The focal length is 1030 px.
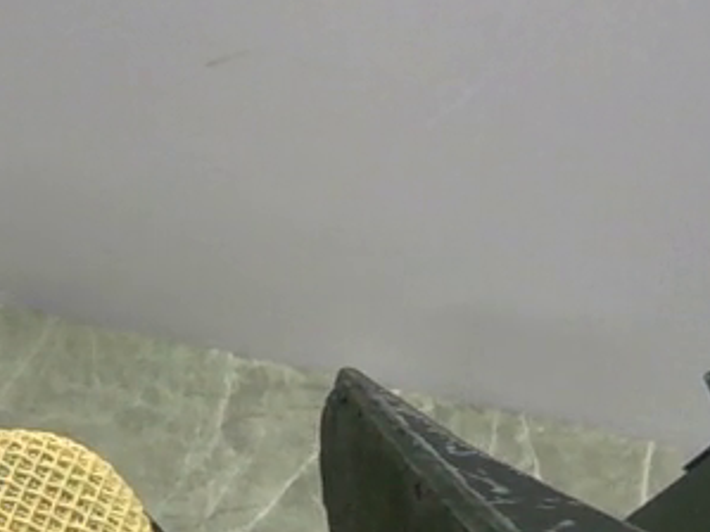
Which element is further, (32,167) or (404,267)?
(404,267)

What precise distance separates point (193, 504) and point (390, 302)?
15.3 cm

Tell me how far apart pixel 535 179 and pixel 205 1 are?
0.181m

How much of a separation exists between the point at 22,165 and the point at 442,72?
196 mm

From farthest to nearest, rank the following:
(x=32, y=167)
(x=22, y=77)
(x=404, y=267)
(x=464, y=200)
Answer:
(x=404, y=267) > (x=464, y=200) > (x=32, y=167) > (x=22, y=77)

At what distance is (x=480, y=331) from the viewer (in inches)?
23.80

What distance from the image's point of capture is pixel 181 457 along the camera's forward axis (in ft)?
1.829

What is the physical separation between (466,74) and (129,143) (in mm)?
150

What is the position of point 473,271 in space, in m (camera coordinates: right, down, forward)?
(0.058, 0.003, 0.558)

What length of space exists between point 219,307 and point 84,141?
0.149 m

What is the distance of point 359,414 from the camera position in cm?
13.1

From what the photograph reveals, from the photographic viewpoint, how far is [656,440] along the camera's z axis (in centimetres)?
71.6

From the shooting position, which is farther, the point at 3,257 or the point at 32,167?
the point at 3,257

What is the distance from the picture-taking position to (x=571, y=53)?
437 mm

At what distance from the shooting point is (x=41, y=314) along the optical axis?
1.849ft

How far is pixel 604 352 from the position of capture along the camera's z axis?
62.7 cm

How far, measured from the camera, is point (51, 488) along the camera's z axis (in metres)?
0.138

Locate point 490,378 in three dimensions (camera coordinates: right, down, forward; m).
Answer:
(0.076, 0.067, 0.648)

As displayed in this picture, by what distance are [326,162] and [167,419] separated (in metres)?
0.181

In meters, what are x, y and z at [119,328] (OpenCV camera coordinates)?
(-0.136, 0.036, 0.582)

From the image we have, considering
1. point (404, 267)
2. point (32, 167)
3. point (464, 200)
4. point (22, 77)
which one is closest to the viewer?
point (22, 77)

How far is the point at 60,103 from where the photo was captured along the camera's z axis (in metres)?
0.440
